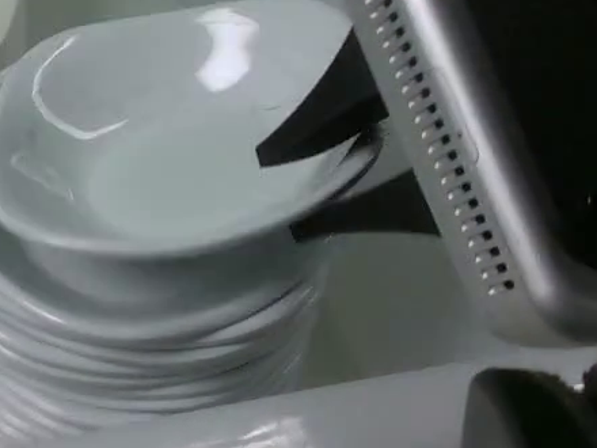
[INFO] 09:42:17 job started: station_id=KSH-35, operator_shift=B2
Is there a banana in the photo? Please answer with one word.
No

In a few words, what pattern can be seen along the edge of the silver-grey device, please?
Rows of small dots

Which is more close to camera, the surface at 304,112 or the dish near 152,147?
It's the surface at 304,112.

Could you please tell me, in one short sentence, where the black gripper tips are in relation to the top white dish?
The black gripper tips are at the rim of the top white dish, with one above it and one below it.

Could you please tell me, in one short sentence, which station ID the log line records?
The log line records the station ID as KSH-35.

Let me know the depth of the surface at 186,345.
It's 35.4 centimetres away.

